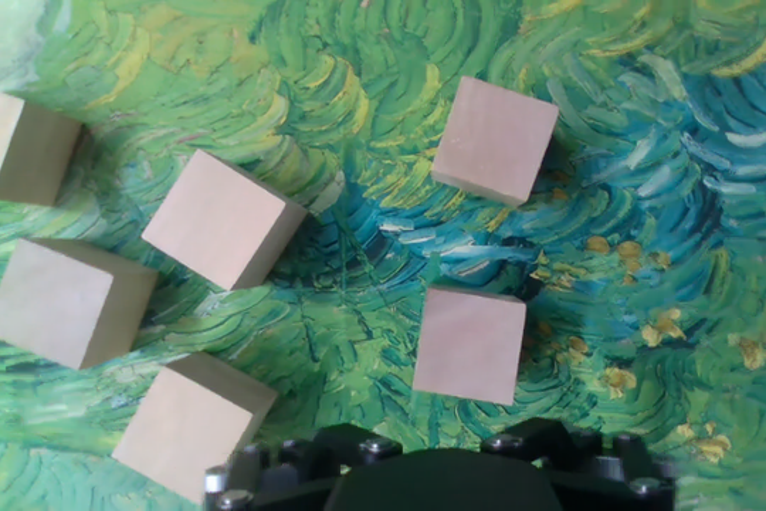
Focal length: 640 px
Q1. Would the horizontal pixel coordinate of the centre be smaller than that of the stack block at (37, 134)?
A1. no

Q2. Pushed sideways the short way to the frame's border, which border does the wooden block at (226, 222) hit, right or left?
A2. left

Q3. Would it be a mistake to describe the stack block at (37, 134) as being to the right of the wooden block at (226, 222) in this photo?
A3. yes

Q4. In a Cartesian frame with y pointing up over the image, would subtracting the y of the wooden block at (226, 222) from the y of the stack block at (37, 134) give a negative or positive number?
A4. positive

